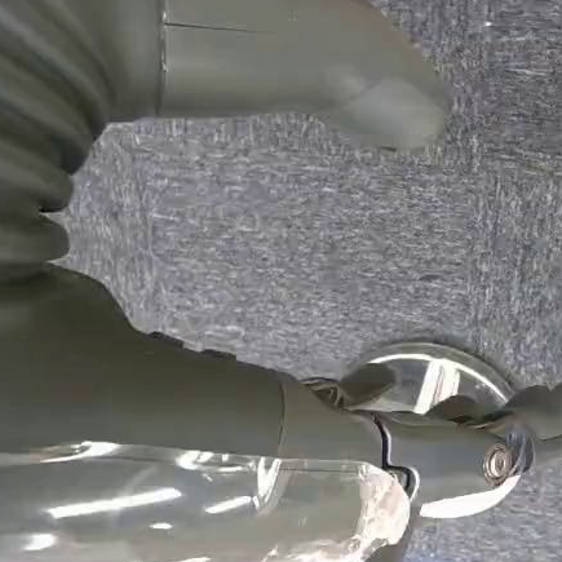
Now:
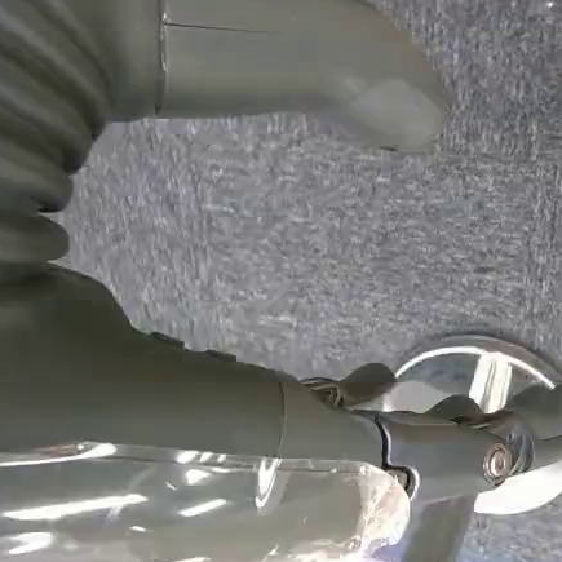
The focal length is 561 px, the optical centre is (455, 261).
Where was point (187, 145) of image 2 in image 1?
[132, 154]
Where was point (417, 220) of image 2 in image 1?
[364, 229]
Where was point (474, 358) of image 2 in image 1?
[423, 364]
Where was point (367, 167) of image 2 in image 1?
[313, 177]
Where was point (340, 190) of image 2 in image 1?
[287, 200]
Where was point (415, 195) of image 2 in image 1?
[361, 205]
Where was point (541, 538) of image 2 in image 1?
[490, 540]
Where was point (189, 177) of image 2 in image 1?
[133, 187]
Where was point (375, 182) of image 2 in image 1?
[321, 192]
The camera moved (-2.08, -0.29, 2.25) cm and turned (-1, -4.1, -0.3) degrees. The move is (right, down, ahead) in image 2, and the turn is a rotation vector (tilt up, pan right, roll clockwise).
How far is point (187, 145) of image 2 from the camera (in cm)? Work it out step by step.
Same point in image 1: (132, 154)
Lens distortion: small
With the camera's turn undone = (132, 154) rotated by (1, 4.1, 0.3) degrees = (183, 146)
Parallax in x = 183 - 187 = -4 px, too small to triangulate
Depth by eye ≈ 84.7 cm
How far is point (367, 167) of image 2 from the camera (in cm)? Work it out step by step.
Same point in image 1: (313, 177)
Lens distortion: small
With the camera's turn undone = (313, 177) rotated by (1, 4.1, 0.3) degrees = (355, 168)
Parallax in x = 355 - 367 = -12 px
Pixels from centre = 355 - 455 = -100 px
Depth = (focal length × move right - pixels from centre × move ahead) / parallax = (561 × (-2.08) - (-100) × 2.25) / (-12) = (-1166.88 - (-225)) / (-12) = -941.88 / (-12) = 78.5 cm
